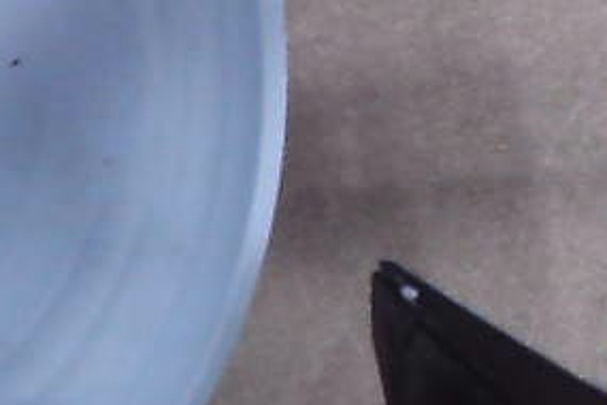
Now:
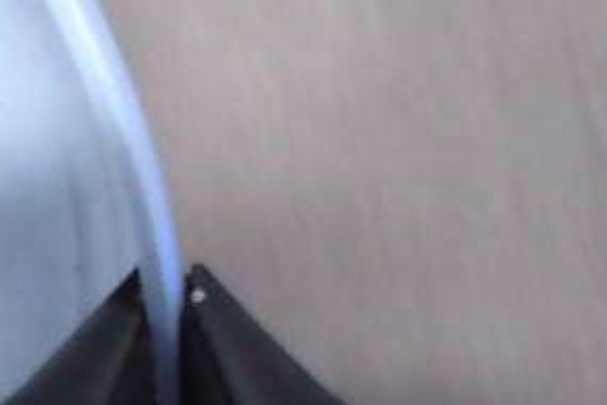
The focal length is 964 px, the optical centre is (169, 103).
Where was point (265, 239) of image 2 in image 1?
out of view
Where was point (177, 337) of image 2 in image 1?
on the gripper
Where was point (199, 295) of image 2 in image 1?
on the gripper
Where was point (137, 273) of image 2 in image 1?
on the gripper
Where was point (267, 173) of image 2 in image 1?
out of view
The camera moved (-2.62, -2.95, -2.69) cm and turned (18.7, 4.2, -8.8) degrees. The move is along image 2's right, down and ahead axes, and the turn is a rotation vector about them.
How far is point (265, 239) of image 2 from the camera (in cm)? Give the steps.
Same point in image 1: out of view, so can't triangulate
Depth by eye ≈ 34.5 cm
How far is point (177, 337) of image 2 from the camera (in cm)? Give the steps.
Same point in image 1: it moves with the camera, so can't triangulate
Depth by eye ≈ 11.5 cm
